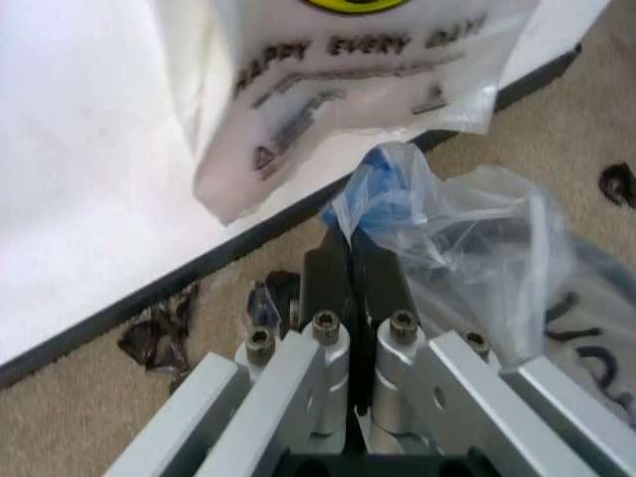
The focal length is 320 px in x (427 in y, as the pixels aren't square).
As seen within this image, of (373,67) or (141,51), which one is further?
(373,67)

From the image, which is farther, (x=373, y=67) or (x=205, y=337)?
(x=205, y=337)

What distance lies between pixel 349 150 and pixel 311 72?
7.25 inches

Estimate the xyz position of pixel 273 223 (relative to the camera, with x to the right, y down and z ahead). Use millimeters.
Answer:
(-70, -18, 513)

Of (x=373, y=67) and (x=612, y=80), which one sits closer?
(x=373, y=67)

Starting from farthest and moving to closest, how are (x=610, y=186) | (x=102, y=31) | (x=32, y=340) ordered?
(x=610, y=186), (x=32, y=340), (x=102, y=31)

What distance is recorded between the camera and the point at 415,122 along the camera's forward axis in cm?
35.4

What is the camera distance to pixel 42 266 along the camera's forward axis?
321 millimetres

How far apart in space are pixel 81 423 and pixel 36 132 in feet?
1.268

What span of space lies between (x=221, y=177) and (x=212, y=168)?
0.55 inches

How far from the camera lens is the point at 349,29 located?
0.827 ft

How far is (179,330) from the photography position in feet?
1.646

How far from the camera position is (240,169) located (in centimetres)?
29.3

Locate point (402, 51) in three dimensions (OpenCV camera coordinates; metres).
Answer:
(0.071, -0.119, 0.274)

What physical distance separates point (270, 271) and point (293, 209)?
0.283 ft

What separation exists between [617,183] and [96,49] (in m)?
0.770

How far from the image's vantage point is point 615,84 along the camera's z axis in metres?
0.633

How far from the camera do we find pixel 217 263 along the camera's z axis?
51.4cm

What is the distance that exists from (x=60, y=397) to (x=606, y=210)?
919mm

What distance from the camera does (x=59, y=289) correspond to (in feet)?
1.197

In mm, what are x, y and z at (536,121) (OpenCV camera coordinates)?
(409, -163, 605)

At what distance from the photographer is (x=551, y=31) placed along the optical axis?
1.562 ft

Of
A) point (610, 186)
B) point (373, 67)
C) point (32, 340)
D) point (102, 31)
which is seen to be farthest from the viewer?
point (610, 186)
